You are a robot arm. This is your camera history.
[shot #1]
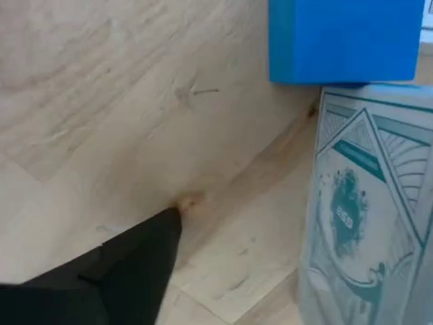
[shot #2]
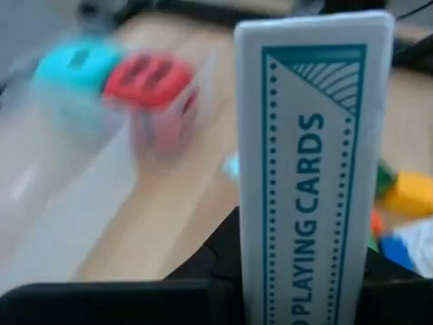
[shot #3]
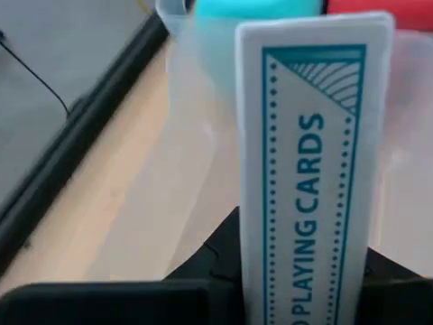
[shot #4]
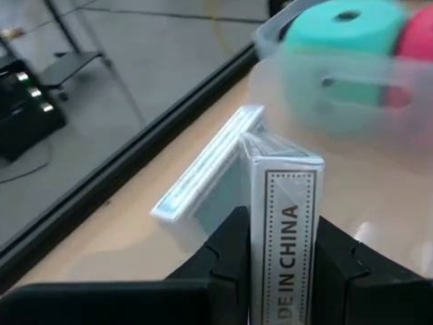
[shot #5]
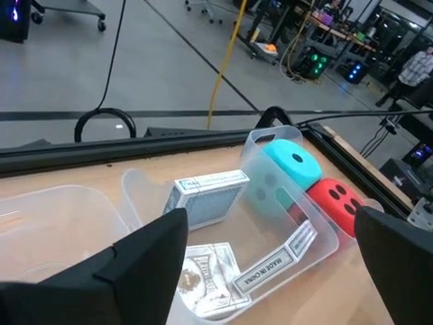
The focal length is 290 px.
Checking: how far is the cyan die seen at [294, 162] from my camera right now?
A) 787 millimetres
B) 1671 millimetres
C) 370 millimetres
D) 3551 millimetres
C
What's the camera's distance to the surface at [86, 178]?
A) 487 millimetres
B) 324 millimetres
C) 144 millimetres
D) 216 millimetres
B
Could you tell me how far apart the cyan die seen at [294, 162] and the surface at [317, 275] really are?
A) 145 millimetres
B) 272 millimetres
A
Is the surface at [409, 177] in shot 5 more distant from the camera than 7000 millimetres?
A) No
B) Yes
A
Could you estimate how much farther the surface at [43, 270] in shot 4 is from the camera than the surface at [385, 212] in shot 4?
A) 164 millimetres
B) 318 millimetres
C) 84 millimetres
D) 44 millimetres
D
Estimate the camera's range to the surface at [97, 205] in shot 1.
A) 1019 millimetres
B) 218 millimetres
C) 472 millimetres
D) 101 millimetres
D
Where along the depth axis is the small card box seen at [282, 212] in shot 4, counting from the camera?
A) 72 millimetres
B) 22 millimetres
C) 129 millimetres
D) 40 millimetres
A
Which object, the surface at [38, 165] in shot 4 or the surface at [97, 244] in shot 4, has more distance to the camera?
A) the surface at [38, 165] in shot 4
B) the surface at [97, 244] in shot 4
A
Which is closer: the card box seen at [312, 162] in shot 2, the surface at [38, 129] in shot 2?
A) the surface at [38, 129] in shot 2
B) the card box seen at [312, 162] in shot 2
B
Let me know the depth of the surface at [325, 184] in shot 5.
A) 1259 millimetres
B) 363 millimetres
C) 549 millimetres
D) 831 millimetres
B
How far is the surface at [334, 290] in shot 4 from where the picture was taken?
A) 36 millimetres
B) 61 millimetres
B
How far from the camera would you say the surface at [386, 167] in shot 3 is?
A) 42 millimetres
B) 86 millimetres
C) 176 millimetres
C
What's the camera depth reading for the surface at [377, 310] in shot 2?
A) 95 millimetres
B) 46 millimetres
B
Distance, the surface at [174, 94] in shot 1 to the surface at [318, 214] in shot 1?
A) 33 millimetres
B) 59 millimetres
B
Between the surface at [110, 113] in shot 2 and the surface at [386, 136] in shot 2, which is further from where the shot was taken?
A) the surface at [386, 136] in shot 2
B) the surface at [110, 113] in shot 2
A
